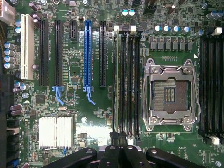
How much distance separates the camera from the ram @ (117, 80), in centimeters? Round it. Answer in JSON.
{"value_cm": 19}

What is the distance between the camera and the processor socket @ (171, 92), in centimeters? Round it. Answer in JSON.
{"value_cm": 20}

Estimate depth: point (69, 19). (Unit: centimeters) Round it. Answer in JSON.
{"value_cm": 20}

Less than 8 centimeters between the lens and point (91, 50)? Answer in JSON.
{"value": false}

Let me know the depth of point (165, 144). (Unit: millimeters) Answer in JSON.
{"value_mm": 199}

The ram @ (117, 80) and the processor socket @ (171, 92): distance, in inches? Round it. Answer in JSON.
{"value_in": 3}

